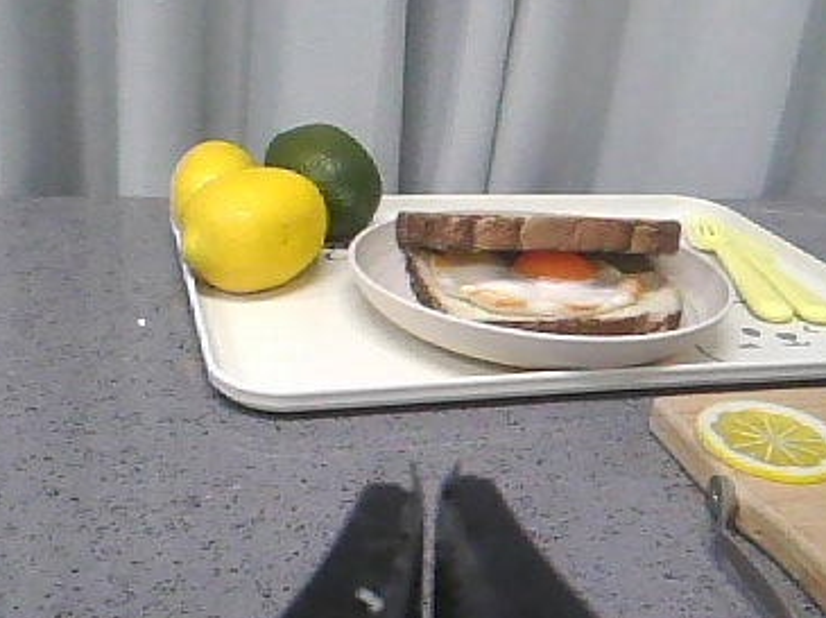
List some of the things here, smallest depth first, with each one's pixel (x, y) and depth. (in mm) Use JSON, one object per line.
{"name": "yellow lemon", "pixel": [247, 229], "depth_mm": 552}
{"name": "sandwich", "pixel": [569, 275], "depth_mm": 556}
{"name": "white plate", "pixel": [376, 261], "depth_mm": 602}
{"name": "yellow lemon", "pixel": [207, 161], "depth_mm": 623}
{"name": "metal utensil", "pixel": [754, 288], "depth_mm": 636}

